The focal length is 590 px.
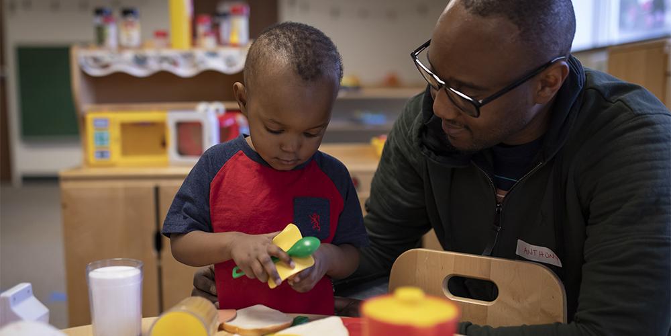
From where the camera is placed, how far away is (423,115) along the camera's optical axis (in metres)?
1.33

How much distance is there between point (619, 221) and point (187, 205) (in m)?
0.79

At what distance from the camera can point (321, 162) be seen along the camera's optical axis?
120cm

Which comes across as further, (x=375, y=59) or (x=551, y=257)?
(x=375, y=59)

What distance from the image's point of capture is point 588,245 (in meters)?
1.11

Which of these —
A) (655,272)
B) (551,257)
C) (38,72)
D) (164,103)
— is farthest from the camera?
(38,72)

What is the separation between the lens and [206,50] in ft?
9.07

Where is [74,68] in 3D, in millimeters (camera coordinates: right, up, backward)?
(-1188, 451, -2693)

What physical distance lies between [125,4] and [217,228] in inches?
251

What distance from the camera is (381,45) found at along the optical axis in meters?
5.62

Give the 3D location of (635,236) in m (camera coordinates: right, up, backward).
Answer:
(0.53, -0.12, -1.04)

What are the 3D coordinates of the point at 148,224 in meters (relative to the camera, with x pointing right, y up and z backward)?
(-0.79, -0.24, -2.51)

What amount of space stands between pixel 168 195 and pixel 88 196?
1.09ft

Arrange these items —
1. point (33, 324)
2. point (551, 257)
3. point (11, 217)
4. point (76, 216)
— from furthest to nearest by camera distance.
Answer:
point (11, 217) → point (76, 216) → point (551, 257) → point (33, 324)

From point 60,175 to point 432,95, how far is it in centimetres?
184

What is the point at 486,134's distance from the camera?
3.84 feet

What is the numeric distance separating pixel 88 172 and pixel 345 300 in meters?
1.68

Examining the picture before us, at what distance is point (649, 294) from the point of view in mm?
1022

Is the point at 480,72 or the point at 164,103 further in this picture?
the point at 164,103

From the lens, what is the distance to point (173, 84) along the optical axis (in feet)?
9.89

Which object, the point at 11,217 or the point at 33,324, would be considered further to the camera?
the point at 11,217

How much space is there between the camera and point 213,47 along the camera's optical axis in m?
2.79

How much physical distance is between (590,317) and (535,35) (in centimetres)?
51
